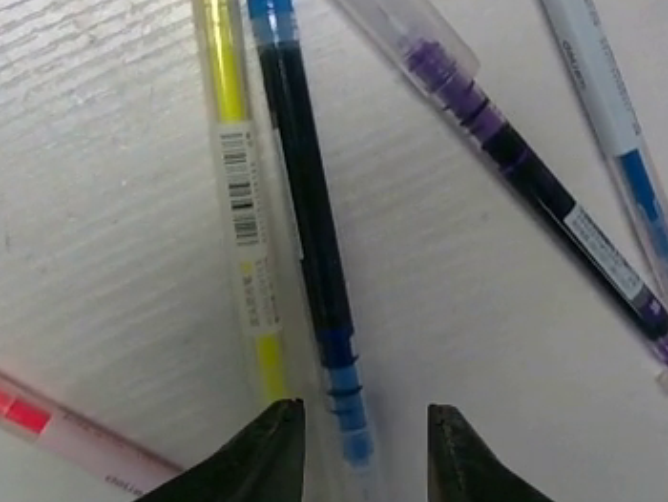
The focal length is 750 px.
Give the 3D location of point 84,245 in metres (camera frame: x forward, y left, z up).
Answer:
(0.173, 0.055, 0.001)

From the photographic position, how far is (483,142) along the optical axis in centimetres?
18.0

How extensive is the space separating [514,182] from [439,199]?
0.061ft

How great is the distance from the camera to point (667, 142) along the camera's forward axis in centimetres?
19.0

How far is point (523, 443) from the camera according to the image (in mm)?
200

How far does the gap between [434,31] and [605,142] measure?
5.1 cm

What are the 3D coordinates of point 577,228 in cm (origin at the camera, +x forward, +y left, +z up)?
(18.6, -6.1, 0.6)

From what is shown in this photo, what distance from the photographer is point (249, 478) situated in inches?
3.93

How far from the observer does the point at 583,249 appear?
189mm

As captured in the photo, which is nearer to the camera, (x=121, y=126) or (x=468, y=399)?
(x=121, y=126)

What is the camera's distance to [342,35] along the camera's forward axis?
174 mm

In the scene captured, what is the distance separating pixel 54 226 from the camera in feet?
0.564

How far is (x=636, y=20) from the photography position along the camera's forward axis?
18.3 centimetres

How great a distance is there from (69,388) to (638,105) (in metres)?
0.155

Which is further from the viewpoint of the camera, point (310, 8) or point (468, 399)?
point (468, 399)

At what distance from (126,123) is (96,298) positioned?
40 millimetres

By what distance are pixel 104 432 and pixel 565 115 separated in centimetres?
13.6

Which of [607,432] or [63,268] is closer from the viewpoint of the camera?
[63,268]

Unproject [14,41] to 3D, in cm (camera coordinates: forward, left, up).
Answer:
(16.4, 6.5, 4.3)

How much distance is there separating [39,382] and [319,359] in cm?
6.6

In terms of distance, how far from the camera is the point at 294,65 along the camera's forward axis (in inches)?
6.72
